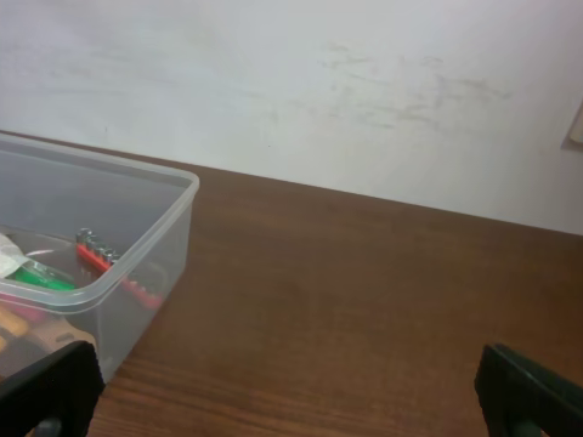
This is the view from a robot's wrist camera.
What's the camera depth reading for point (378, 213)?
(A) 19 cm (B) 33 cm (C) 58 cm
C

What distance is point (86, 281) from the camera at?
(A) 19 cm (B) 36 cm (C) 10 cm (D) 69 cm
B

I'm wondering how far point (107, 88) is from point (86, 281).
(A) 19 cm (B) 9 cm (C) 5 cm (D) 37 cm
D

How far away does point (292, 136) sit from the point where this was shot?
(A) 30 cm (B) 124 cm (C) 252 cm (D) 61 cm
D

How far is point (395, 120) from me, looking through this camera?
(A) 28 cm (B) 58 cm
B

